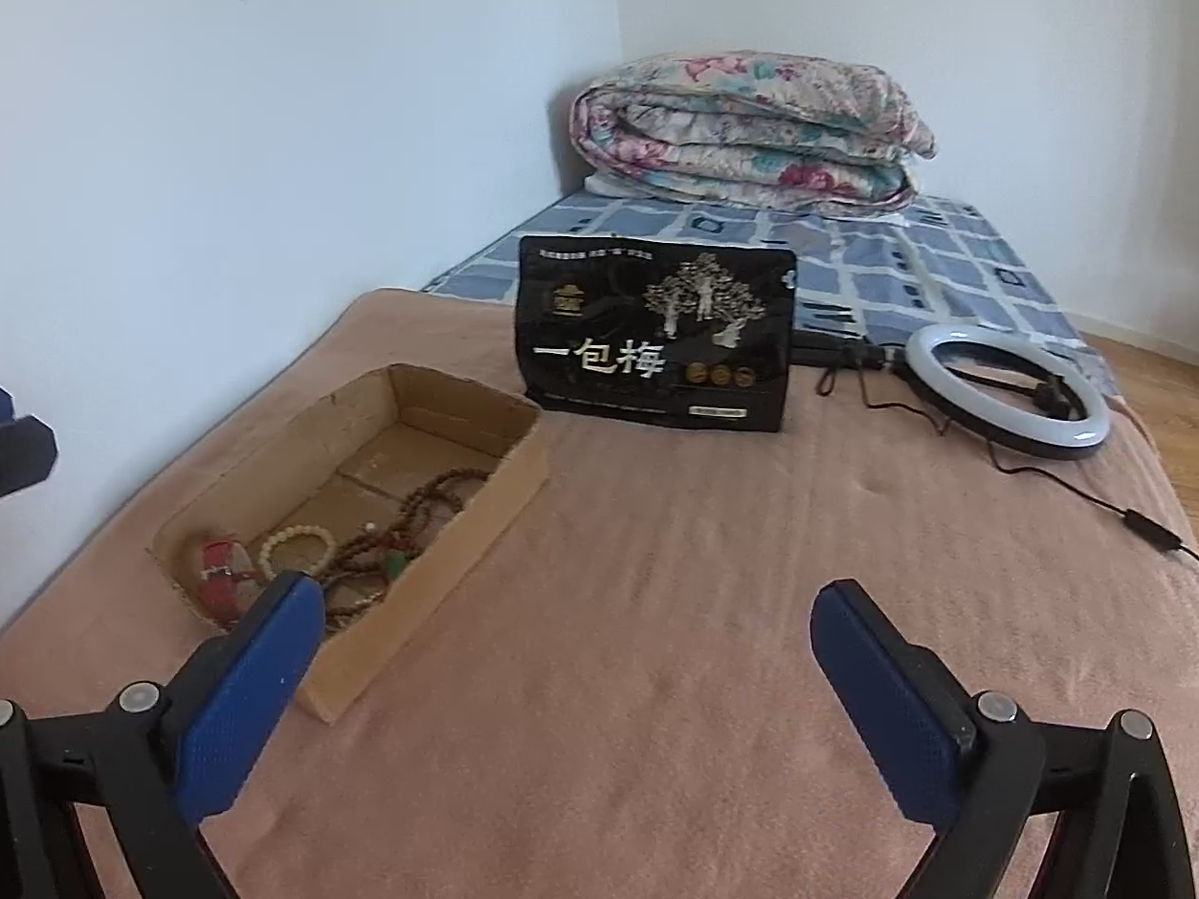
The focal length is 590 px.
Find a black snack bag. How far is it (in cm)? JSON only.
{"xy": [658, 345], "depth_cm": 48.5}
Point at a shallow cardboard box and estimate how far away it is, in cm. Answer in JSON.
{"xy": [462, 535], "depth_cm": 34.6}
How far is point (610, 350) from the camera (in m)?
0.496
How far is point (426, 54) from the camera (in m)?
0.736
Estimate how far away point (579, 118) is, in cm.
110.1
